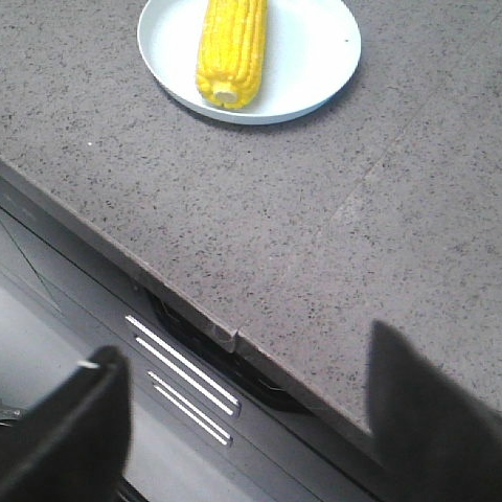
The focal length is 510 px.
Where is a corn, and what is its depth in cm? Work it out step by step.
Position in the image: (231, 49)
Edges: (198, 49), (263, 56)
Apparent span = √((263 − 198)² + (56 − 49)²) = 65 px
Physical span ≈ 4.8 cm
Depth = focal length × physical span / apparent span = 510 × 4.8 / 65 = 37.7 cm
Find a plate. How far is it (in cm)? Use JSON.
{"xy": [313, 44], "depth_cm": 44.7}
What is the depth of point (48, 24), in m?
0.443
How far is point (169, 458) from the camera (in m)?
1.059
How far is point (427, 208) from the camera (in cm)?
37.4
